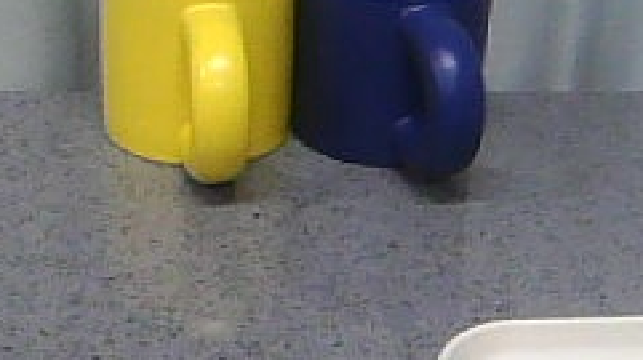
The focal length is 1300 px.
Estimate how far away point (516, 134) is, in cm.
63.0
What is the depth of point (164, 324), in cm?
46.6
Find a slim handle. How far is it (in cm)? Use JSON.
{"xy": [438, 140], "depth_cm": 54.9}
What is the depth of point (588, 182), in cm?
58.5
